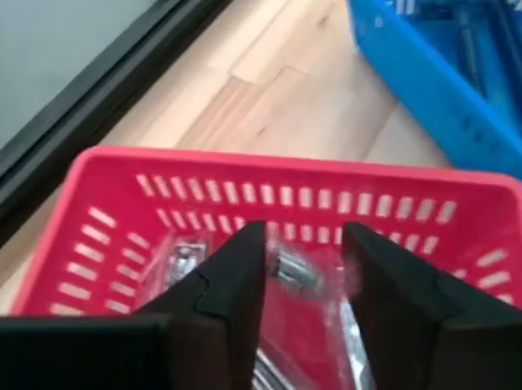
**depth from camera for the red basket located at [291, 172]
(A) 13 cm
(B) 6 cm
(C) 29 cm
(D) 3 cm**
(A) 13 cm

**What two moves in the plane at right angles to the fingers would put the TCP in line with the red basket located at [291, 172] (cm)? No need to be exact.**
Left: 0 cm, up: 1 cm.

